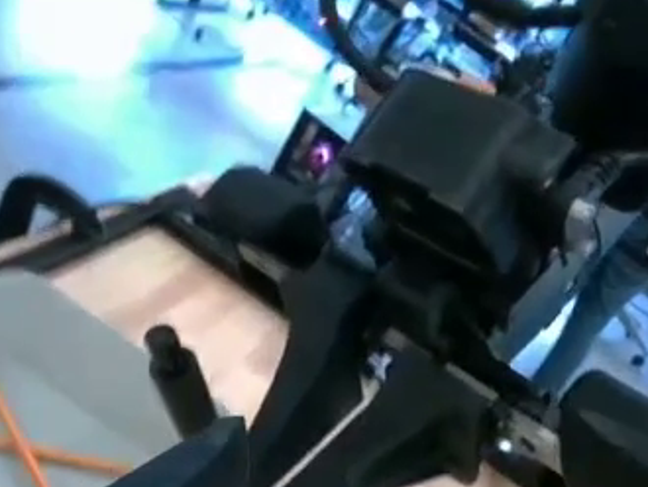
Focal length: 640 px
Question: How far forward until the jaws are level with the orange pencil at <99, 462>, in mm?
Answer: Around 293 millimeters forward.

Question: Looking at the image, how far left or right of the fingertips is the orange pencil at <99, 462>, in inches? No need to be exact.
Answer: Just about 7 inches to the left.

